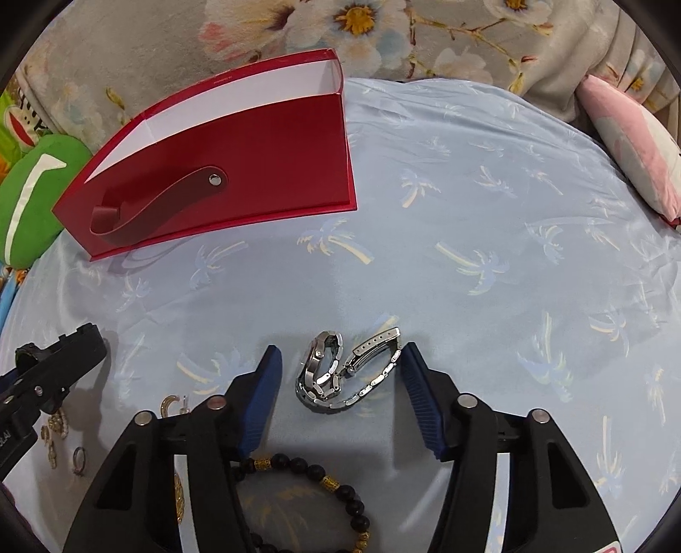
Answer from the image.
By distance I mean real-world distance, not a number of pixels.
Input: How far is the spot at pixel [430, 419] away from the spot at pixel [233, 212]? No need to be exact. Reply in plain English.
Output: The vector from the spot at pixel [430, 419] to the spot at pixel [233, 212] has a length of 19 centimetres.
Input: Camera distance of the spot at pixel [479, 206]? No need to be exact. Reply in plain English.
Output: The z-distance from the camera to the spot at pixel [479, 206] is 19 centimetres.
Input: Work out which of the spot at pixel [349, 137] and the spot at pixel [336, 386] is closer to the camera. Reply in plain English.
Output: Of the spot at pixel [349, 137] and the spot at pixel [336, 386], nearest the camera position is the spot at pixel [336, 386].
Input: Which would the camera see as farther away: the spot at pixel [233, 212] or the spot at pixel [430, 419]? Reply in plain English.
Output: Between the spot at pixel [233, 212] and the spot at pixel [430, 419], the more distant from the lens is the spot at pixel [233, 212].
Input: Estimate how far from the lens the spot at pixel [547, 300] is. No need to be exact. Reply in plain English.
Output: The photo places the spot at pixel [547, 300] at a depth of 13 centimetres.
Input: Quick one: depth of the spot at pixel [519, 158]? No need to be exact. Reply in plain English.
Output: Seen from the camera, the spot at pixel [519, 158] lies at a depth of 25 centimetres.
